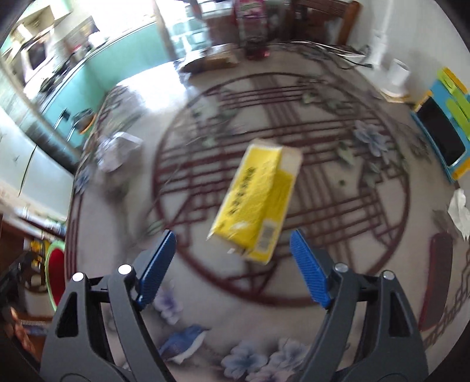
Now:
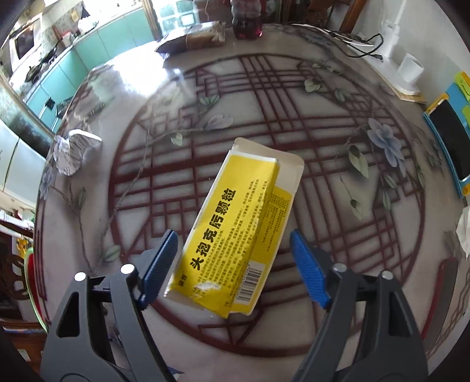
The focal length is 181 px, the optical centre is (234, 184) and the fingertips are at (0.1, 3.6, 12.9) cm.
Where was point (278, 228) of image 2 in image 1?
[285, 198]
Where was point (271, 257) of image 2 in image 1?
[282, 217]
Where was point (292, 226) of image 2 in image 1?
[295, 199]
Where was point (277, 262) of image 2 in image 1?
[287, 223]
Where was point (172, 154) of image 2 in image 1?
[205, 152]
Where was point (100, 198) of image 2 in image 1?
[144, 186]
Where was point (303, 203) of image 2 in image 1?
[302, 182]
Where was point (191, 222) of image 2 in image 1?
[222, 198]
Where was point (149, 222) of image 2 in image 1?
[189, 200]
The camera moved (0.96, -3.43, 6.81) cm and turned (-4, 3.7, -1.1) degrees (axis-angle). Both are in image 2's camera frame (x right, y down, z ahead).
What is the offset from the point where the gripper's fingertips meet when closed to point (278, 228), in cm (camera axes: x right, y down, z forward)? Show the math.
Same point in image 1: (285, 198)
Lens distortion: small
Without the rotation = (285, 198) rotated by (4, -3.7, 1.1) degrees = (272, 186)
Parallax in y = 186 - 228 = -42 px
Pixels from centre = 186 - 184 = 2 px
Depth = (focal length * move down - pixels from centre * move ahead) / parallax = (181 * (-3.43) - 2 * 6.81) / (-42) = (-620.83 - 13.62) / (-42) = -634.45 / (-42) = 15.1 cm
Right of the camera: about 3.9 cm
Down from the camera: about 3.9 cm
From the fingertips = (right, down, depth) - fingertips = (3.9, 3.9, 15.1) - (0.1, 3.6, 12.9) = (3.8, 0.3, 2.2) cm
Between the fingers? no
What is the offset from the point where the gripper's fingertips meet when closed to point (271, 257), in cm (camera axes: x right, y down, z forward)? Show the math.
Same point in image 1: (282, 217)
Lens distortion: small
Without the rotation = (282, 217) rotated by (4, -3.7, 1.1) degrees = (269, 204)
Parallax in y = 204 - 257 = -53 px
Pixels from centre = 204 - 184 = 20 px
Depth = (focal length * move down - pixels from centre * move ahead) / parallax = (181 * (-3.43) - 20 * 6.81) / (-53) = (-620.83 - 136.2) / (-53) = -757.03 / (-53) = 14.3 cm
Right of the camera: about 3.2 cm
Down from the camera: about 6.2 cm
From the fingertips = (right, down, depth) - fingertips = (3.2, 6.2, 14.3) - (0.1, 3.6, 12.9) = (3.1, 2.6, 1.4) cm
Between the fingers? no
